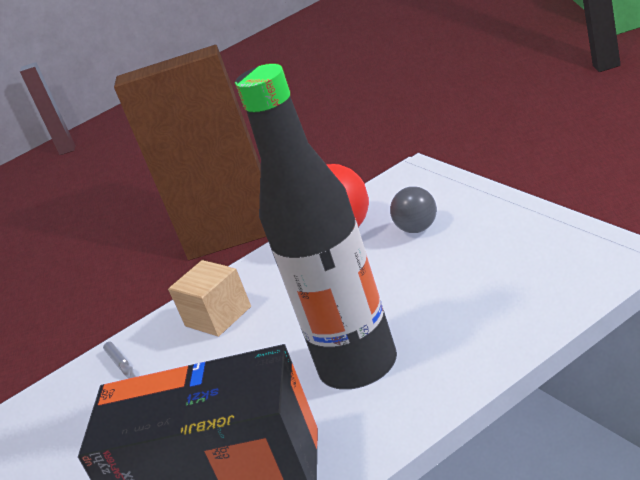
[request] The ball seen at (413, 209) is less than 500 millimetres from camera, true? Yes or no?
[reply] no
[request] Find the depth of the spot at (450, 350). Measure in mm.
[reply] about 687 millimetres
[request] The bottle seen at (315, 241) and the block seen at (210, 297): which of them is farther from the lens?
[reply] the block
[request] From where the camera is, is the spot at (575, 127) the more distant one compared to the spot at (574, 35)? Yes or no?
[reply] no
